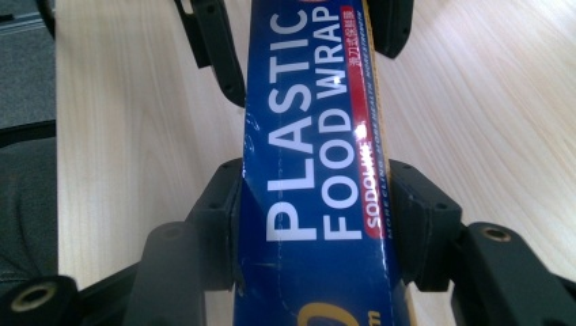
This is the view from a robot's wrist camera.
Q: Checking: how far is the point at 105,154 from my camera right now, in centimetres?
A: Looks like 23.7 centimetres.
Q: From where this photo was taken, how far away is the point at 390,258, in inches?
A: I'd say 2.5 inches.
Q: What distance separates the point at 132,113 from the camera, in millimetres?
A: Close to 253 millimetres.
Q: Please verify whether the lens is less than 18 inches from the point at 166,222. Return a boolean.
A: True
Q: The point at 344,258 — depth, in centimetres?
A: 6.4 centimetres, roughly.
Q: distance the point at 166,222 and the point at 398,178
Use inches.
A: Roughly 7.3 inches.
